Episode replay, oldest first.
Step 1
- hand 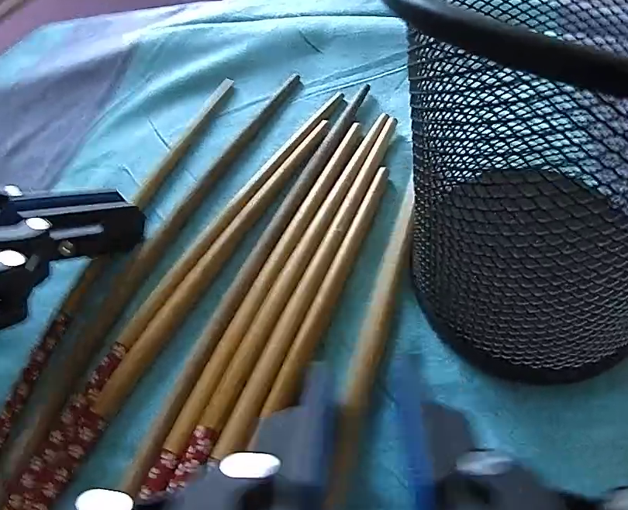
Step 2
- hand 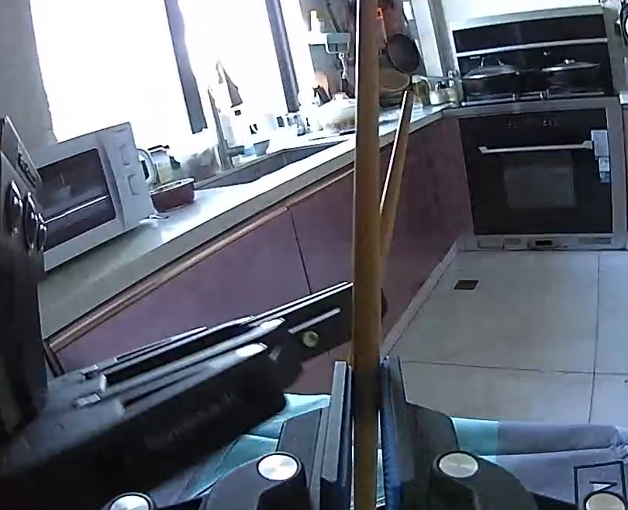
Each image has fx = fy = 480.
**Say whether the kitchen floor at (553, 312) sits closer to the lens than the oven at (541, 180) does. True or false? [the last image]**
True.

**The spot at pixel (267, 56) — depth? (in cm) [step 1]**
23.9 cm.

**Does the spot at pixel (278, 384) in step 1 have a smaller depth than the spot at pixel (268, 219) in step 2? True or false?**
True.

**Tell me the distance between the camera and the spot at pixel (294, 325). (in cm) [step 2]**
16.8 cm.

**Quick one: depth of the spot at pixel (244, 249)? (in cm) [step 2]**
107.7 cm.

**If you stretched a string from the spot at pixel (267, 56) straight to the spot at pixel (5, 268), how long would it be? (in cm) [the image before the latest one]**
18.1 cm.

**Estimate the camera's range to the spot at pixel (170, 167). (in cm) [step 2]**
153.5 cm.

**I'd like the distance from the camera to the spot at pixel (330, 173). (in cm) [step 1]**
17.6 cm.

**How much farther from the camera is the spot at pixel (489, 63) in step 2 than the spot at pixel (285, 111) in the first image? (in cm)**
197.5 cm.

